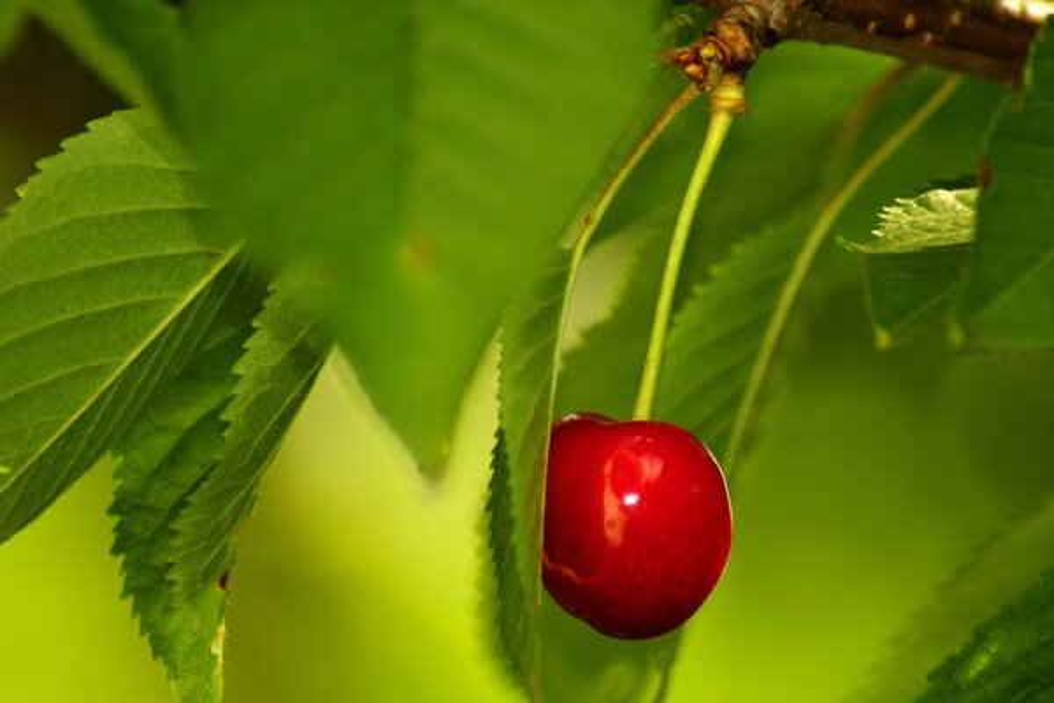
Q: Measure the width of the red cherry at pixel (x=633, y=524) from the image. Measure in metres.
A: around 0.021 meters
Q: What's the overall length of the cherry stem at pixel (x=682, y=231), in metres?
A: around 0.033 meters
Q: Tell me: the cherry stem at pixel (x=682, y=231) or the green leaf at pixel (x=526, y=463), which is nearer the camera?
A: the green leaf
